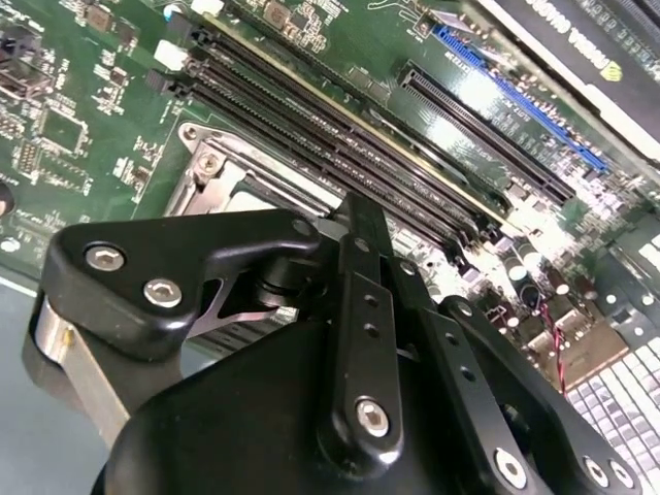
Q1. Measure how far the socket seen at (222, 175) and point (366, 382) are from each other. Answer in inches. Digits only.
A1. 4.9

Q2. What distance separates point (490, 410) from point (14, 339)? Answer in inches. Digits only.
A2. 8.3

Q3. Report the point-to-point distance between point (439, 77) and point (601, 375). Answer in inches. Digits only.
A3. 6.1

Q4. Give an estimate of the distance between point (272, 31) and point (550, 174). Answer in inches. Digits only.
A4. 4.8

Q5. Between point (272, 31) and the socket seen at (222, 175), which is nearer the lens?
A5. point (272, 31)

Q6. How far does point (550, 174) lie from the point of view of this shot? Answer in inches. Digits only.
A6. 6.5

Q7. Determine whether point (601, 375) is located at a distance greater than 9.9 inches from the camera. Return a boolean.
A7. false

